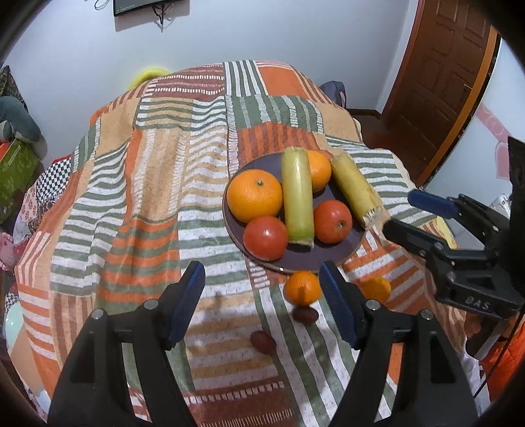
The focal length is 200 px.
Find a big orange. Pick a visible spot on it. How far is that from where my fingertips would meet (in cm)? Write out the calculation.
Where the fingertips would meet: pixel (263, 264), depth ≈ 13.1 cm
Big orange: pixel (254, 194), depth ≈ 21.7 cm
Ahead = object depth − fingertip depth = 21.7 − 13.1 = 8.6 cm
Right of the fingertips ≈ -0.9 cm
Down from the fingertips ≈ -5.3 cm
Distance = √(ahead² + right² + down²) = √(8.6² + (-0.9)² + (-5.3)²) = 10.1 cm
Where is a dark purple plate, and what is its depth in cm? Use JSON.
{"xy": [298, 257], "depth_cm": 22.6}
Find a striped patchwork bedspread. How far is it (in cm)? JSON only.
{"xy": [117, 218], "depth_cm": 23.5}
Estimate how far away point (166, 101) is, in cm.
34.6
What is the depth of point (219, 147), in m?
0.318
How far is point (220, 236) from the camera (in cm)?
24.1
